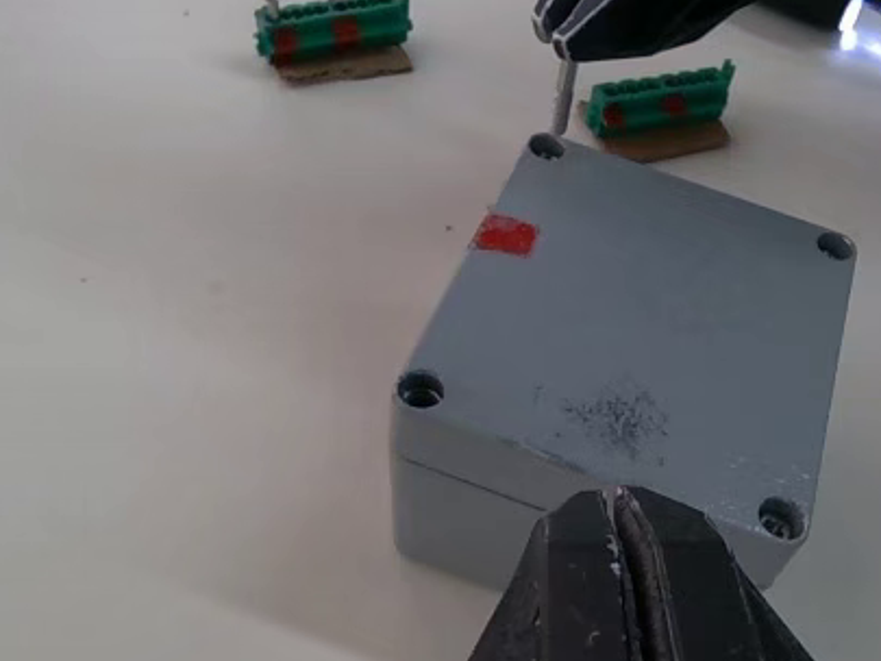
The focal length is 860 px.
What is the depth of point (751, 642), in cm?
6.8
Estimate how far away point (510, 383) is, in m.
0.144
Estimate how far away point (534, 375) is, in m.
0.145
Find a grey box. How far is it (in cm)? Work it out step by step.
Position in the image: (649, 346)
Edges: (426, 331), (820, 455)
Apparent size = √((820 - 426)² + (455 - 331)²) = 413 px
Physical size ≈ 7.1 cm
Depth = focal length × physical size / apparent size = 860 × 7.1 / 413 = 14.8 cm
